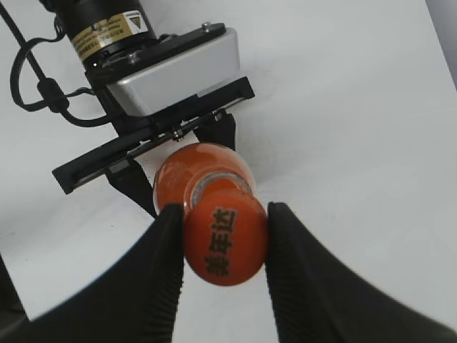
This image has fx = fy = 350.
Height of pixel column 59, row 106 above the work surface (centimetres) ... 10
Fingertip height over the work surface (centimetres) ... 26
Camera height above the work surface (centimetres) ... 38
